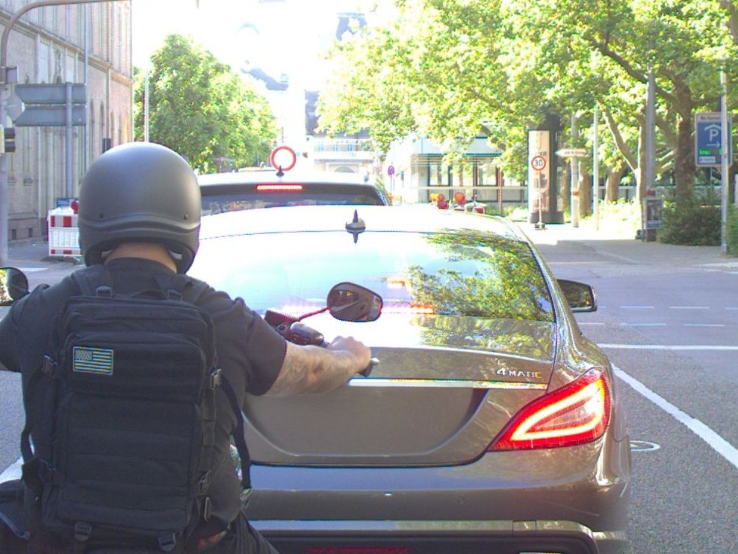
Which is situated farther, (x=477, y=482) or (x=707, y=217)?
(x=707, y=217)

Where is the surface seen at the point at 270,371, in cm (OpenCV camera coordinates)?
(-20, 19, 525)

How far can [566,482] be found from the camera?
795 cm

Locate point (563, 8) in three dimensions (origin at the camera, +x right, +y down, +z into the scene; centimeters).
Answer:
(563, -770, 7396)

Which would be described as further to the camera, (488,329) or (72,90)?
(72,90)

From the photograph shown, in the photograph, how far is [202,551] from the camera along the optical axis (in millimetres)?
4984

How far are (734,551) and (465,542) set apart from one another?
10.6ft

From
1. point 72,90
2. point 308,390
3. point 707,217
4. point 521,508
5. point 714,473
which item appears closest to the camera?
point 308,390

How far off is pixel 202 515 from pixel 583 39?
67921 mm

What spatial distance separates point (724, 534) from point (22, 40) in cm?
5379

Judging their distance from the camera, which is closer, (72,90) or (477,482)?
(477,482)

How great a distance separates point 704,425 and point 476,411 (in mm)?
8665

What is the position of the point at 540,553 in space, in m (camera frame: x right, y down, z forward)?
(0.53, 0.85, 7.92)

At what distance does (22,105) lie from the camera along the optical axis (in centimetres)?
6358

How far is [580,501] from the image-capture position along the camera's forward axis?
314 inches

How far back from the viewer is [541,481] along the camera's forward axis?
794cm

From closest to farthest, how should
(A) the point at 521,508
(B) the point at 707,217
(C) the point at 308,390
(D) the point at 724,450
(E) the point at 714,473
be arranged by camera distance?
(C) the point at 308,390 < (A) the point at 521,508 < (E) the point at 714,473 < (D) the point at 724,450 < (B) the point at 707,217

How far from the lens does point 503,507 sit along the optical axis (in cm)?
787

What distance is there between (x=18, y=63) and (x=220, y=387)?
58847mm

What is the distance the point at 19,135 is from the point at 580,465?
185 feet

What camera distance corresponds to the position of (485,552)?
789 cm

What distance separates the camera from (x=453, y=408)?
802 centimetres

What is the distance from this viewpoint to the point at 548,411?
801cm
